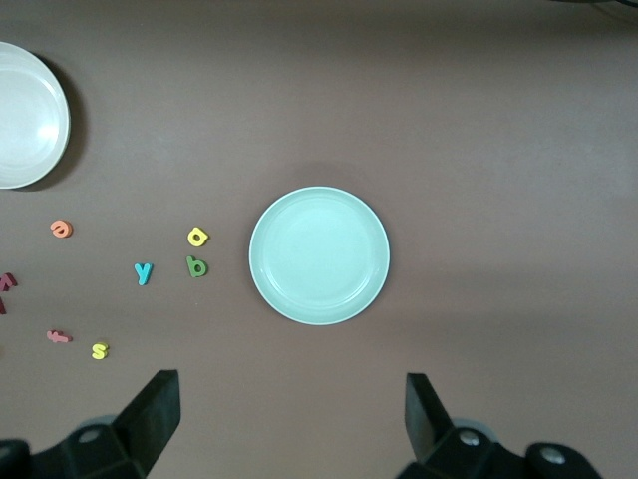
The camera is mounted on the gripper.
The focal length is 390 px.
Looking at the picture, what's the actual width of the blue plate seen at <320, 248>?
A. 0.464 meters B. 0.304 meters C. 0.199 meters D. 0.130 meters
C
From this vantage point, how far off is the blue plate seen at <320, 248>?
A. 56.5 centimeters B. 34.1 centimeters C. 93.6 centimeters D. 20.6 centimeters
A
